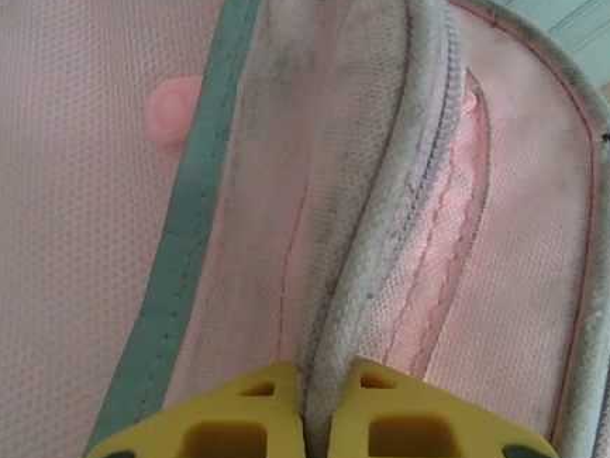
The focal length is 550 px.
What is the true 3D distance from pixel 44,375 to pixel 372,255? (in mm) 101
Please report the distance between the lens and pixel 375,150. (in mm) 84
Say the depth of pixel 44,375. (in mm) 140
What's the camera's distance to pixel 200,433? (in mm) 73
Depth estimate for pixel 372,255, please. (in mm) 80
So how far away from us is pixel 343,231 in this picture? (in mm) 83
